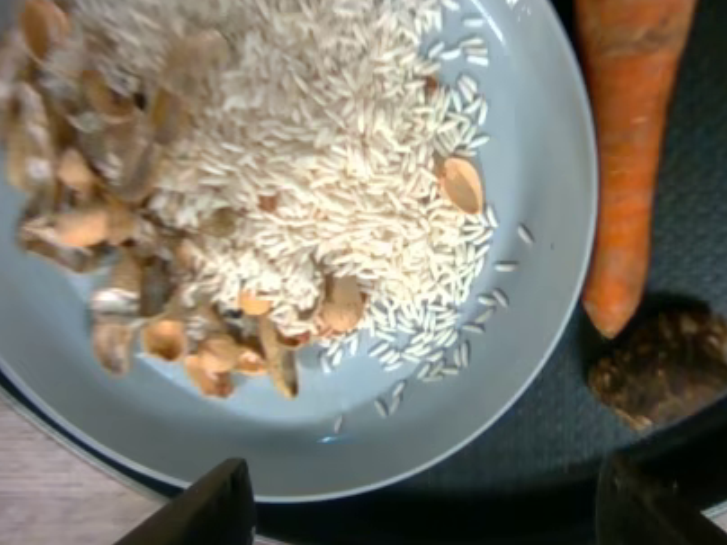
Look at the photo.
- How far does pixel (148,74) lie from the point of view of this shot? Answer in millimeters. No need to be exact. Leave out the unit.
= 163
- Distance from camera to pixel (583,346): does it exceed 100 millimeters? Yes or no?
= Yes
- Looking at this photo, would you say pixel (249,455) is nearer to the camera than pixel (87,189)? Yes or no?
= No
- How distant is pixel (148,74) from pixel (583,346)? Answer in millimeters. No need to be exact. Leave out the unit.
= 152
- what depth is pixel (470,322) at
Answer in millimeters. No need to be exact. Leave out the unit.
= 184
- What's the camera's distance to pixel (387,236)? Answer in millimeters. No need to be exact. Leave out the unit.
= 170
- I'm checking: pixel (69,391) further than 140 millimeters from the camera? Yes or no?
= Yes
